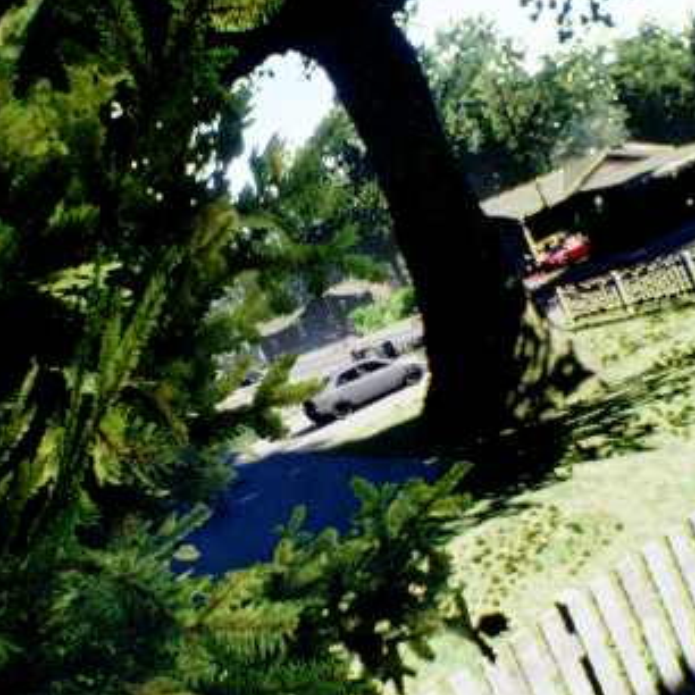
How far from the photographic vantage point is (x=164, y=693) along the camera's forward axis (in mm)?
1508

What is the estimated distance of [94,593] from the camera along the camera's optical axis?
2127 mm

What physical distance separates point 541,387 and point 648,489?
5.92m

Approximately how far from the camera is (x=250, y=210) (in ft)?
7.65

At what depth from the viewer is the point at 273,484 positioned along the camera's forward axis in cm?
1968

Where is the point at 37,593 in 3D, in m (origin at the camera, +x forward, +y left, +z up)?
(1.41, 0.63, -0.50)

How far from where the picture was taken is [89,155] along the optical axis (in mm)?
2545

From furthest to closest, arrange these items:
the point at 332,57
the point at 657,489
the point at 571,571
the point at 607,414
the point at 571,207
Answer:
the point at 571,207 > the point at 332,57 > the point at 607,414 > the point at 657,489 > the point at 571,571

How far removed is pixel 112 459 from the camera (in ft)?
3.95

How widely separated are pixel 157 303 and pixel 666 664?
15.3ft

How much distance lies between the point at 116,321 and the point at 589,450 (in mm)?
11229

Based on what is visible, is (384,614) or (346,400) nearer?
(384,614)

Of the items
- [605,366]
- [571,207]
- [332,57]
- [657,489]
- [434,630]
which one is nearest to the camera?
[434,630]

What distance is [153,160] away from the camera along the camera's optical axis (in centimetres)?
260

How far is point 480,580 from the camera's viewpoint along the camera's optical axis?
8781 millimetres

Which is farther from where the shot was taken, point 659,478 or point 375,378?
point 375,378

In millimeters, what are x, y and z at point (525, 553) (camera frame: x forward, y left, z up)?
(9041, -2164, -2541)

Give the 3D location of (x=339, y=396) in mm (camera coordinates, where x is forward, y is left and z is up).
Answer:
(26098, 355, -1784)

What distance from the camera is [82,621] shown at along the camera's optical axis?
4.70ft

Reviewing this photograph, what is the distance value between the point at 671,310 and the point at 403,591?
19123 mm

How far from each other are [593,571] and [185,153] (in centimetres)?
696

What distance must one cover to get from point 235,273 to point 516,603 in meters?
5.78

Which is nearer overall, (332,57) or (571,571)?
(571,571)
